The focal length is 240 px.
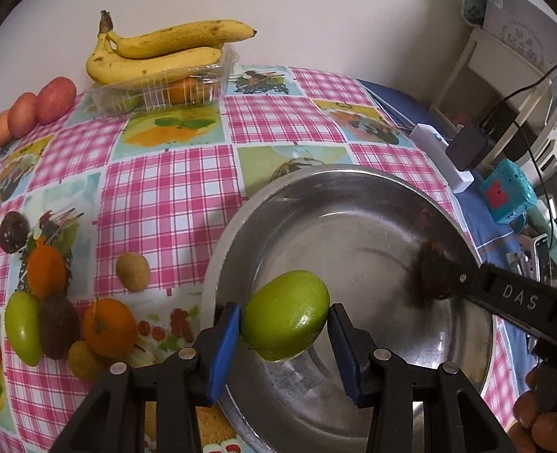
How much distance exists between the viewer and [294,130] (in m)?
0.237

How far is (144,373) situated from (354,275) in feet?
0.496

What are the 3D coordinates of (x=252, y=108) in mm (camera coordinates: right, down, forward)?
(-31, -141, 258)

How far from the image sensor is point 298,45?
0.335 metres

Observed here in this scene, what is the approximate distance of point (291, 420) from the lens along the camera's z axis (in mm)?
104

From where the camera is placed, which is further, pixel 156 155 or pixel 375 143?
pixel 375 143

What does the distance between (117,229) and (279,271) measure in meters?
0.128

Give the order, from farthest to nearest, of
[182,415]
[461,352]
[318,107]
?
[318,107]
[461,352]
[182,415]

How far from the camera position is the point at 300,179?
0.549 feet

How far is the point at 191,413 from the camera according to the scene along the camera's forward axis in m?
0.047

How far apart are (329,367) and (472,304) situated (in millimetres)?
146

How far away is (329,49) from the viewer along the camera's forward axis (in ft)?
1.146

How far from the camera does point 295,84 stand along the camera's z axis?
328 mm

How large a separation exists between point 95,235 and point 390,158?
0.301 m

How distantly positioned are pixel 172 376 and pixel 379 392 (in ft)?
0.217

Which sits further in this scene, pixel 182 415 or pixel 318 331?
pixel 318 331

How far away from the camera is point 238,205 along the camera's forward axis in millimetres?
181

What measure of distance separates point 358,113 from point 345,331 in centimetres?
32.2

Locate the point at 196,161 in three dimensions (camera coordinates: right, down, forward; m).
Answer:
(-0.070, -0.057, 0.193)

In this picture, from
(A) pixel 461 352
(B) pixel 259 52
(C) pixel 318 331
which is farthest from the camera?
(B) pixel 259 52

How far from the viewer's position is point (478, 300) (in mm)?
126

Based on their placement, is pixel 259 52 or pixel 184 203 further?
pixel 259 52

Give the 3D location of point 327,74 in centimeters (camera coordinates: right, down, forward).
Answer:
(8.8, -27.8, 36.5)
